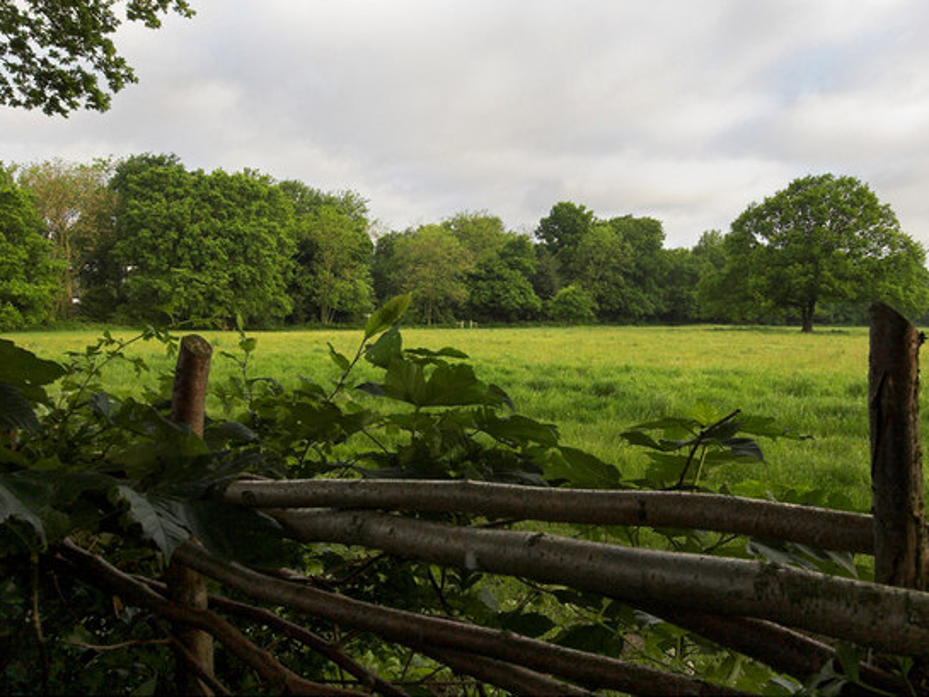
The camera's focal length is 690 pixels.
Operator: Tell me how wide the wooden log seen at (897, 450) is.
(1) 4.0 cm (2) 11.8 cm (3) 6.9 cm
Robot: 3
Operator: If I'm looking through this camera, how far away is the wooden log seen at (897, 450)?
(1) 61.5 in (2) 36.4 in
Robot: 2
